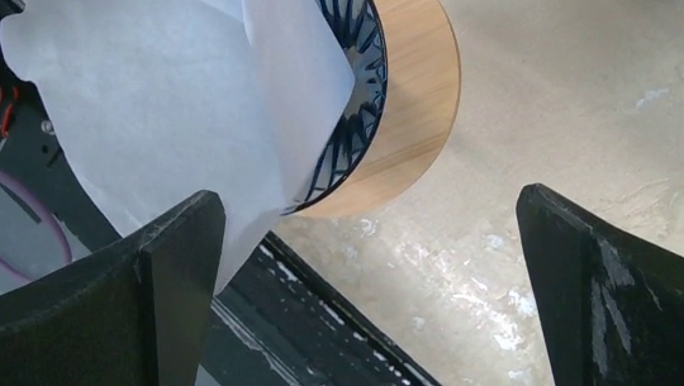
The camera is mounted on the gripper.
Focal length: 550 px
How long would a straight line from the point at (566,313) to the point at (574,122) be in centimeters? ~25.1 cm
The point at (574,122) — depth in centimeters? ~33.4 cm
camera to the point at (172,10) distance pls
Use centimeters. ~14.8 cm
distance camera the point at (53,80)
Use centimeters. ~15.4 cm
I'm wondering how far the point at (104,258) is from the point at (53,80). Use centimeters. ~7.5 cm
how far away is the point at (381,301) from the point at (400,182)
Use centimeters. ~18.4 cm
